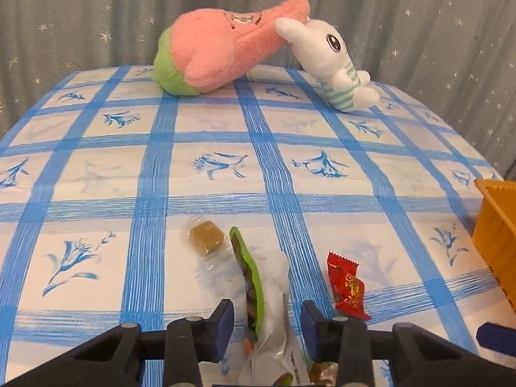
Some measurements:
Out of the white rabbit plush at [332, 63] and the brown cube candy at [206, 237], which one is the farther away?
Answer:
The white rabbit plush
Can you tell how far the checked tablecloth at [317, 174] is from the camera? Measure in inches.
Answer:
11.7 inches
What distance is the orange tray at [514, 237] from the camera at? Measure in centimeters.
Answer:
20.5 centimeters
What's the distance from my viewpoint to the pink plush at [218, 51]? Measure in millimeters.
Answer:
311 millimeters
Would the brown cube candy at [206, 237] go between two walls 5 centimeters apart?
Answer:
Yes
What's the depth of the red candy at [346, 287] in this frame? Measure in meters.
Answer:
0.192 meters
